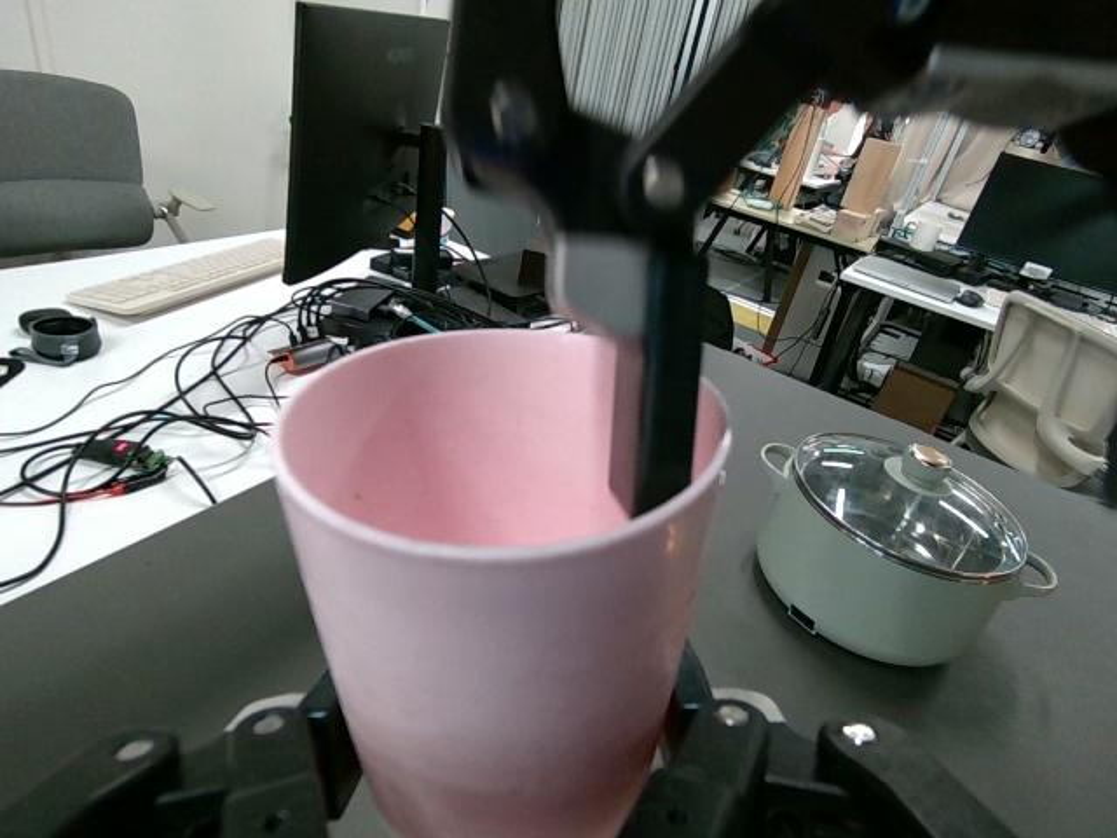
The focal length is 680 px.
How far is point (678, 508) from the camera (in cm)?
8.5
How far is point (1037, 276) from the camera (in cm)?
218.8
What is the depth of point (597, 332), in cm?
10.7
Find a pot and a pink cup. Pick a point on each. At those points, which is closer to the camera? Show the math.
Pot: pixel (885, 550), depth ≈ 61.5 cm
Pink cup: pixel (501, 620), depth ≈ 8.1 cm
Comparison: 8.1 < 61.5
Closer: pink cup
